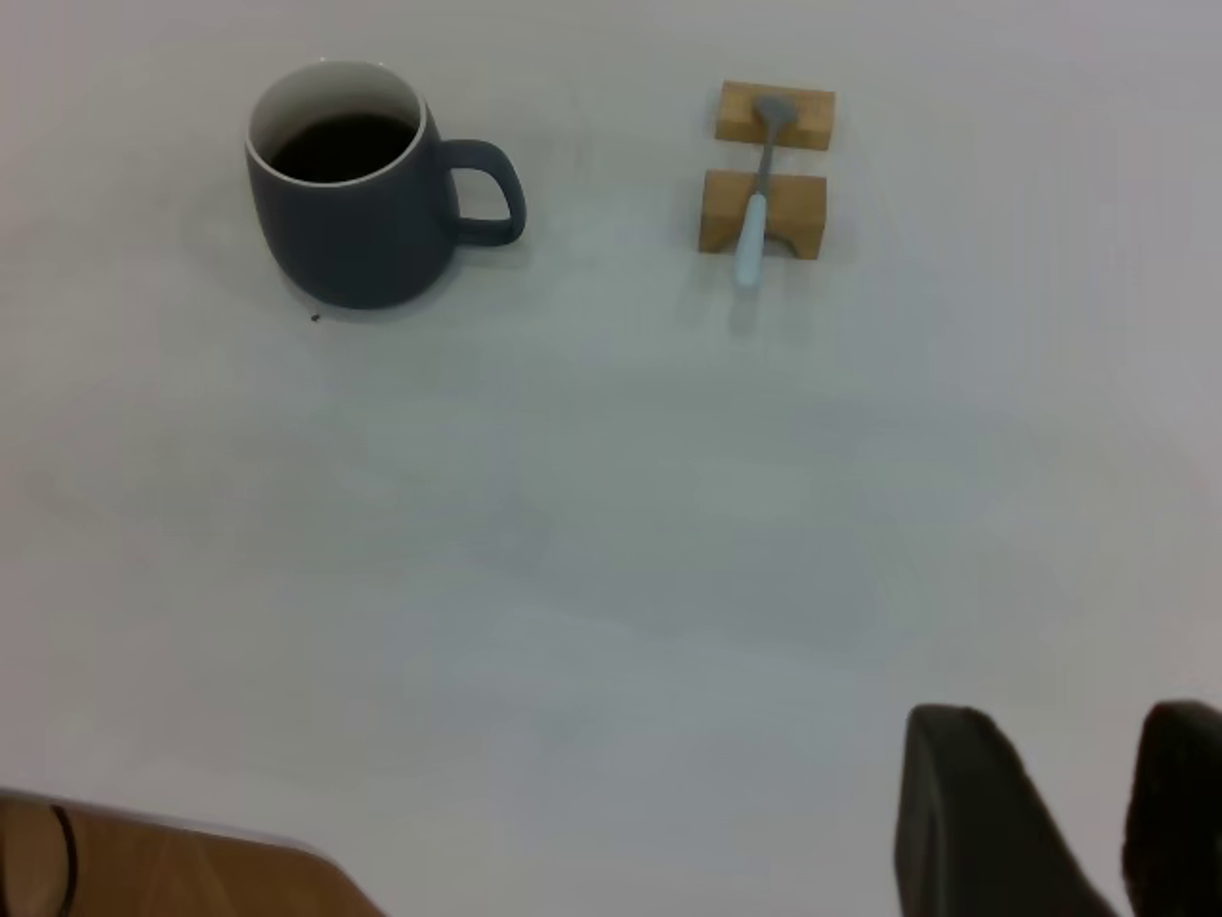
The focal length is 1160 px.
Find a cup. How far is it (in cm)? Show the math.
Pixel: (361, 209)
Edge pixels: (264, 235), (440, 136)
Apparent size = sqrt((440 - 264)**2 + (235 - 136)**2) = 202 px
Actual size ~ 9.5 cm
Distance from the camera = focal length * actual size / apparent size = 1160 * 9.5 / 202 = 54.6 cm
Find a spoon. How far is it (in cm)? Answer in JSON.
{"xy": [758, 209], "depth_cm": 54.7}
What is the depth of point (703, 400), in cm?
53.9
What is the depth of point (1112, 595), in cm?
49.0
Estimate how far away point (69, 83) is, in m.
0.641
